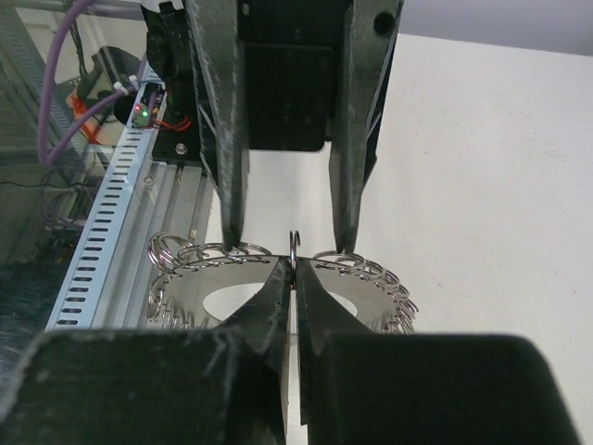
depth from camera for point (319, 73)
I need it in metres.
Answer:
0.161
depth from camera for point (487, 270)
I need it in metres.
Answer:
0.400
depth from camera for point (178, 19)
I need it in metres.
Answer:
0.351
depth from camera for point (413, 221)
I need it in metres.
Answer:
0.425
